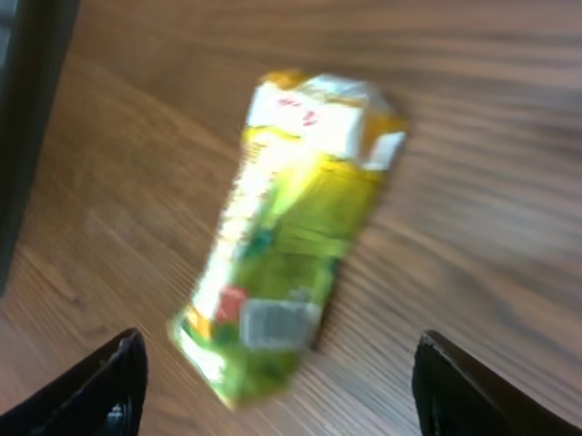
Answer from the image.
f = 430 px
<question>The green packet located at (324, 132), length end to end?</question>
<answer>My estimate is 12.8 cm.</answer>
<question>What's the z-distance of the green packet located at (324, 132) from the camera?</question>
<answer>Maybe 15.2 cm.</answer>
